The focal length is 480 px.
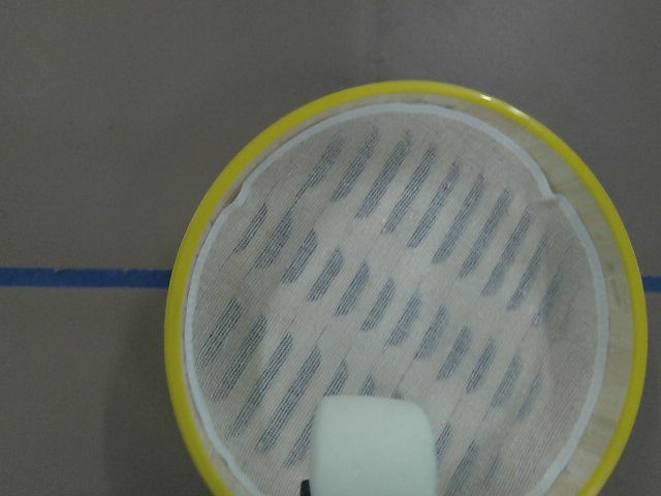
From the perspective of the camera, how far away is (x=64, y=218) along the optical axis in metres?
0.27

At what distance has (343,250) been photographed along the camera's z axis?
0.26 metres

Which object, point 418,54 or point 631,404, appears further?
point 418,54

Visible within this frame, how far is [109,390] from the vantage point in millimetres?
266

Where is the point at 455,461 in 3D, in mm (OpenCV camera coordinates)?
(68, 115, 260)

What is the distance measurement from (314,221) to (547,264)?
0.437 feet

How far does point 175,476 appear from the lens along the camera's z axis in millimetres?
265

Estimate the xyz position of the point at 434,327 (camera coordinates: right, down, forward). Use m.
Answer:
(0.058, 0.043, 0.267)

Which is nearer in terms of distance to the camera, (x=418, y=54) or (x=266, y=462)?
(x=266, y=462)

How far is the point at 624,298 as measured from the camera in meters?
0.25

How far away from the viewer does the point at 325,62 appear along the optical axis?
29.3 centimetres

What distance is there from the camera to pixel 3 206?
267 millimetres

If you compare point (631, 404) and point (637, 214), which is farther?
point (637, 214)

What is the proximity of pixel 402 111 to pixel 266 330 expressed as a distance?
0.14 meters

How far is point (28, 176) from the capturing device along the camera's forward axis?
270mm

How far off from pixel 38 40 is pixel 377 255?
0.23m

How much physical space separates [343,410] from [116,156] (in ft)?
0.67

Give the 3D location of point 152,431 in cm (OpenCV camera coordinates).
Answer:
(-9.9, 10.1, 26.7)

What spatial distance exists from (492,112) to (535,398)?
0.514 ft

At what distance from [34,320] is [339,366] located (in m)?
0.17

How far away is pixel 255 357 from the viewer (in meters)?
0.25
